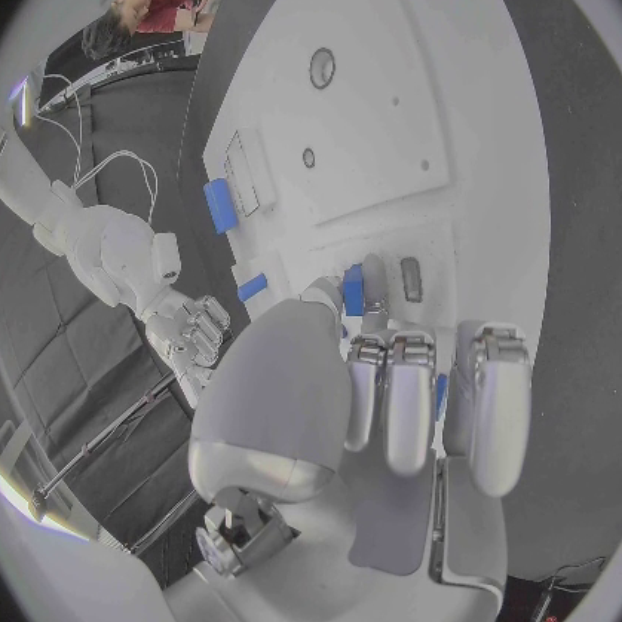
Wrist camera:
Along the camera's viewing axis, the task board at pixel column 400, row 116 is 3 inches out.
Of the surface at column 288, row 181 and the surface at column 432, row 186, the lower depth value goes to the surface at column 432, row 186.
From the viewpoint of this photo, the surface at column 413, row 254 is 4 inches away.
